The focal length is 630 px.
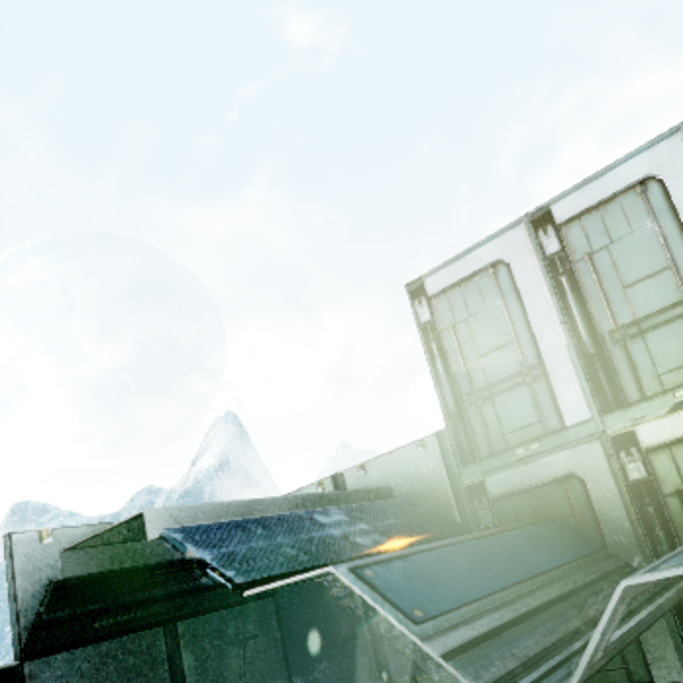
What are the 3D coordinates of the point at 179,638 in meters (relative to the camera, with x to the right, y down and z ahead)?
(-1.99, 3.73, 7.78)

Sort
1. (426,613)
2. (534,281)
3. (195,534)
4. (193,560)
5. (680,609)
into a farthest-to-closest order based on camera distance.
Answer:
(193,560)
(534,281)
(680,609)
(195,534)
(426,613)

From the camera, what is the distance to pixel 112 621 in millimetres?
7077

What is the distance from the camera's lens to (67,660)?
22.4ft

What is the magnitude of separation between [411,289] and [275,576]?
440cm

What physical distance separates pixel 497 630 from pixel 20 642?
5.28 meters

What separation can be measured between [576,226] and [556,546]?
3408mm

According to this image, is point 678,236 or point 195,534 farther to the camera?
point 678,236

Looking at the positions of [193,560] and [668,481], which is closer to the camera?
[668,481]

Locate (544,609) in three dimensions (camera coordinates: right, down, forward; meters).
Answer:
(1.48, 1.95, 4.30)

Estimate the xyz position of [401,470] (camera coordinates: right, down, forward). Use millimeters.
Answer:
(789, 1649, 7830)

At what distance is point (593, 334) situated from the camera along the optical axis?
21.2 ft

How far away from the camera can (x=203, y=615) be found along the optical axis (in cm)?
813

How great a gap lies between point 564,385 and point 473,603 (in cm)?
320

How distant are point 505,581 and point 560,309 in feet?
10.8

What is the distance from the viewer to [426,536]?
6407 millimetres

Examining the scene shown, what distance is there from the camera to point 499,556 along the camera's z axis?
4.96 meters

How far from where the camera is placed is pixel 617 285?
20.8 ft

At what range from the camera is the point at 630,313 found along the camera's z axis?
20.4ft

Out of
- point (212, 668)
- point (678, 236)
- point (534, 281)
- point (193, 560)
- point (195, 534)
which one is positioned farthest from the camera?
point (212, 668)

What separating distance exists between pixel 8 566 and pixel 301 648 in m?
3.91

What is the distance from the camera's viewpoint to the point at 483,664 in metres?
3.39

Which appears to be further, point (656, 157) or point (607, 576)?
point (656, 157)
